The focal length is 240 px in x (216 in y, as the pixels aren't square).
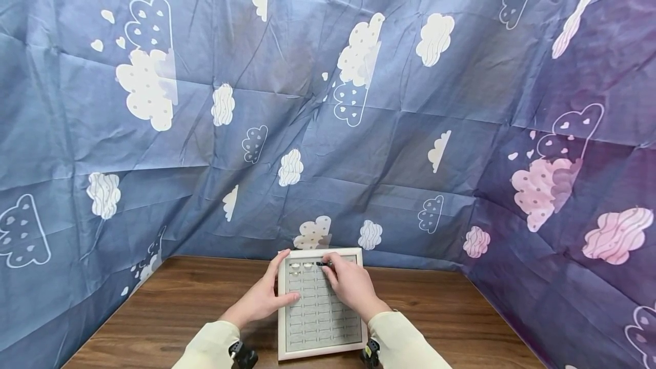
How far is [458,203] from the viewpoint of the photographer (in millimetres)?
756

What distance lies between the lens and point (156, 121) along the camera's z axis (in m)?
0.593

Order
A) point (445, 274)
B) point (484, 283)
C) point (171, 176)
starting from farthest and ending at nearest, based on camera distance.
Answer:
1. point (445, 274)
2. point (484, 283)
3. point (171, 176)

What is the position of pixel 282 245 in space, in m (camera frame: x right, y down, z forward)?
(-0.123, 0.229, 0.829)

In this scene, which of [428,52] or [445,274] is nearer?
[428,52]

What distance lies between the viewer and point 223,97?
2.123 feet

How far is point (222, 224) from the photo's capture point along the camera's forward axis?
0.784 m

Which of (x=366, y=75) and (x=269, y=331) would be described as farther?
(x=366, y=75)

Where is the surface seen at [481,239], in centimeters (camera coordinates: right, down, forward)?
(50.9, 19.1, 75.9)

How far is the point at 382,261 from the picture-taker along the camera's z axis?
849 millimetres

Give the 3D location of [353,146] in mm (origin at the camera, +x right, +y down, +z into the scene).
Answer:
(101, -120, 694)

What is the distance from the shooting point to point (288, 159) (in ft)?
2.357

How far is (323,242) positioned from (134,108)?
0.660 metres

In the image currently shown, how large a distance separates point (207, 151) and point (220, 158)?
4.8cm

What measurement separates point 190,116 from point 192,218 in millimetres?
329

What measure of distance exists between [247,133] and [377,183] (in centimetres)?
40.4

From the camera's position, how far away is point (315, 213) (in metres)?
0.773

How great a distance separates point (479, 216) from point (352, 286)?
1.737 feet

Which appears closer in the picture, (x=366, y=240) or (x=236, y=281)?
(x=236, y=281)

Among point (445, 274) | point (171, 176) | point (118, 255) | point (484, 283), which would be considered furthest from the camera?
point (445, 274)

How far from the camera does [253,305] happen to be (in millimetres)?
473

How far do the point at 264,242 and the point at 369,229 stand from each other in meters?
0.356

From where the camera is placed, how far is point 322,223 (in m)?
0.786
